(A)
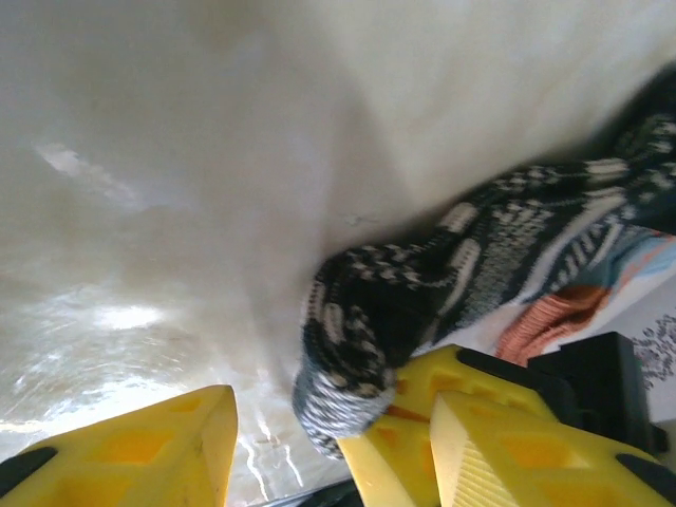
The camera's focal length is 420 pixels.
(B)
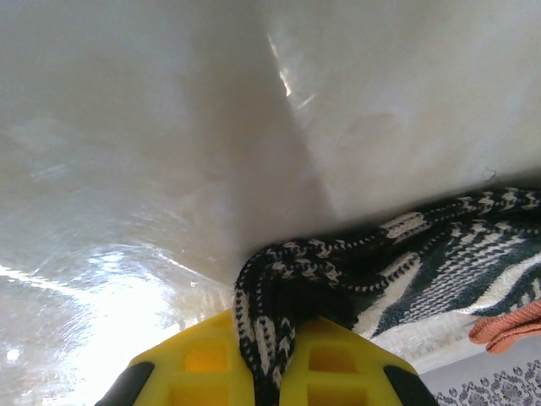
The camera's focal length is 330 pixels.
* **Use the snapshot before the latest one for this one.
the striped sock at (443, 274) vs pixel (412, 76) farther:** the striped sock at (443, 274)
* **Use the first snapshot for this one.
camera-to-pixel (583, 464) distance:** 62mm
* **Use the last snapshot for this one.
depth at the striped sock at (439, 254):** 81mm
